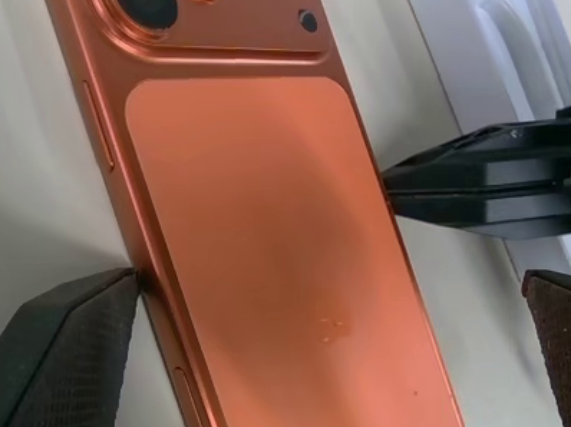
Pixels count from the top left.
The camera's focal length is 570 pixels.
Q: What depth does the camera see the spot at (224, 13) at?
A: ~4.8 inches.
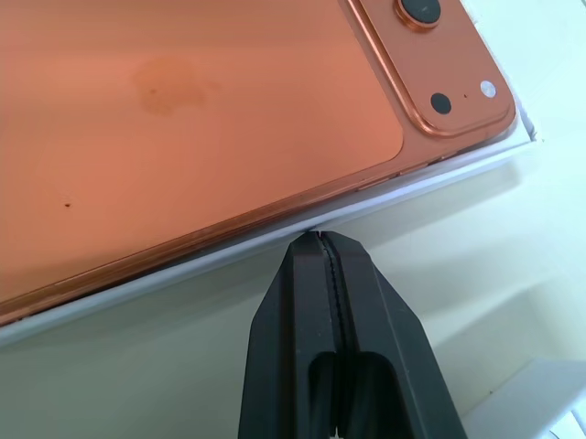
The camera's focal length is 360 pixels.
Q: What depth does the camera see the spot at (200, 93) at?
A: ~3.6 inches.
